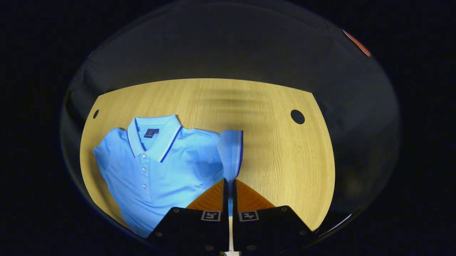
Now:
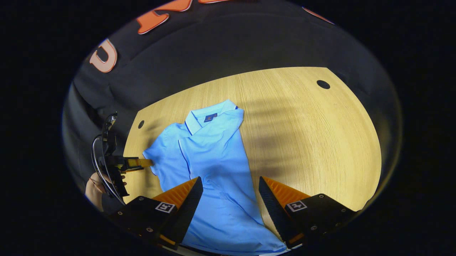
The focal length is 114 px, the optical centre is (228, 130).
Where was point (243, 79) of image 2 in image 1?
[204, 86]
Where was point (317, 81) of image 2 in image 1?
[292, 112]
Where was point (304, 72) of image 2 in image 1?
[282, 94]
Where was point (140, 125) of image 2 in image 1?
[95, 115]
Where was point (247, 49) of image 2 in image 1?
[224, 51]
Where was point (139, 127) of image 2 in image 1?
[94, 116]
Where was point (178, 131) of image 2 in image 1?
[119, 140]
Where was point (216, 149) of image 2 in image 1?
[150, 173]
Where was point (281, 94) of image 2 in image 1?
[240, 119]
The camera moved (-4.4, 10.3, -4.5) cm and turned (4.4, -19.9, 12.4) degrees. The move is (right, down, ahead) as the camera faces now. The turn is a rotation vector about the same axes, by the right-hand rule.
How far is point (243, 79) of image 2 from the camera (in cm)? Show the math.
In image 1: (204, 86)
Lens distortion: too large to triangulate
Estimated depth ~ 40.3 cm
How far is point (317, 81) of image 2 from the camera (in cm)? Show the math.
In image 1: (292, 112)
Lens distortion: too large to triangulate
Estimated depth ~ 28.6 cm
